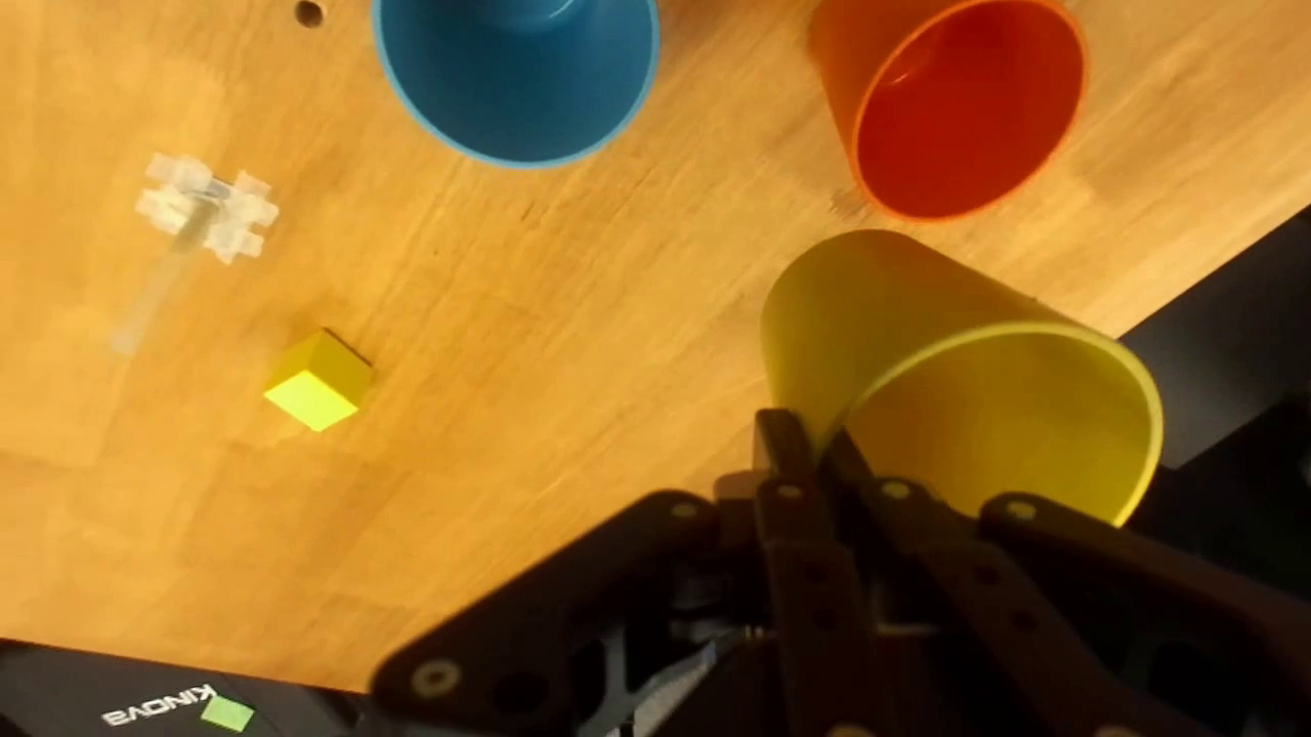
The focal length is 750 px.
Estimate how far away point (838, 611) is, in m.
0.090
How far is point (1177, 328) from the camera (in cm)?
85.4
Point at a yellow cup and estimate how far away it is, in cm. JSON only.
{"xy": [989, 400], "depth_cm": 20.2}
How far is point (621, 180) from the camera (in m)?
0.336
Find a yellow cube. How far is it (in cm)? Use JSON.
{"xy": [321, 377], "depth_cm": 36.0}
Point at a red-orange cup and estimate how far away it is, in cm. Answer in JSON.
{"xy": [954, 75], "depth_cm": 29.1}
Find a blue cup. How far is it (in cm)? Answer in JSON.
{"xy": [520, 75], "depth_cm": 26.4}
